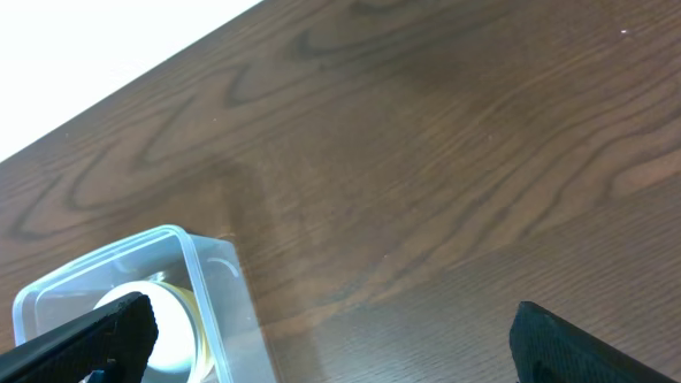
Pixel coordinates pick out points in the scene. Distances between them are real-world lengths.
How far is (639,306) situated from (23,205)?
0.666m

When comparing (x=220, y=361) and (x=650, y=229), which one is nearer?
(x=220, y=361)

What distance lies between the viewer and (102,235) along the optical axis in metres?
0.426

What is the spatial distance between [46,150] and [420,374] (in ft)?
1.702

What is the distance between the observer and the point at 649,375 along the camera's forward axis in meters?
0.062

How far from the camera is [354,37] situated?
0.388 m

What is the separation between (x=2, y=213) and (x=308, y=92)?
1.435 feet

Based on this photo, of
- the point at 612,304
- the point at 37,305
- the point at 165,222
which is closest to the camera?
the point at 612,304

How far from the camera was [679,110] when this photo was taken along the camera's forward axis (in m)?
0.309

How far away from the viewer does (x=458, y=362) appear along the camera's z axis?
1.042ft

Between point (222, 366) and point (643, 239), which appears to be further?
point (643, 239)

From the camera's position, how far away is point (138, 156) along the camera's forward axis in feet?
1.413

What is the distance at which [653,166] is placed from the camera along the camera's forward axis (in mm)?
307

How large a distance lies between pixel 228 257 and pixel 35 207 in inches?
11.27

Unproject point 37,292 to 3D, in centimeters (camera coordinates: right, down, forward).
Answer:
(-26.8, 8.9, 31.7)

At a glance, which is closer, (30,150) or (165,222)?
(165,222)

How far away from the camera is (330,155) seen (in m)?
0.374

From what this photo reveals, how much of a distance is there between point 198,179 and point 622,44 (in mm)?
423

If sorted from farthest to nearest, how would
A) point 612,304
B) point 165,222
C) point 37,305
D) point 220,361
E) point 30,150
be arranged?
point 30,150 > point 165,222 > point 37,305 > point 612,304 > point 220,361

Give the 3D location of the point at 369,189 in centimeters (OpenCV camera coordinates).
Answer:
(2.8, -0.2, 35.9)

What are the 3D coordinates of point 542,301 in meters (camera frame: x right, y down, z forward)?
(0.166, 0.091, 0.310)

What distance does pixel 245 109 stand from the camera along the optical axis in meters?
0.406

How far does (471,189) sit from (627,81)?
157 mm
